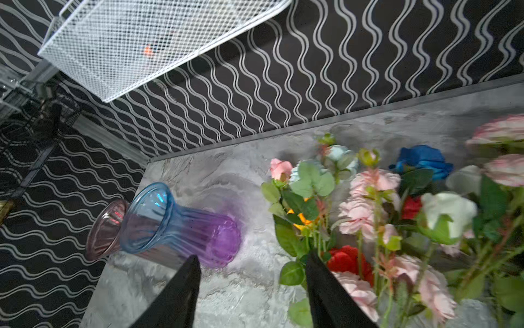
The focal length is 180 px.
Input: Relative to the hand, does the pink bloom at (357, 287) fall on the left or right?
Output: right
Input: Is the red rose at (412, 204) left or right of the gripper, and by how much (centimetres)?
Output: 24.1 cm right
Input: What's the along-axis gap between the gripper tips and the red rose at (412, 204) (centimetres)?
Output: 16.3 cm
Input: Report the depth value at the pink bloom at (357, 287). Use centimetres.
Output: 23.5 cm
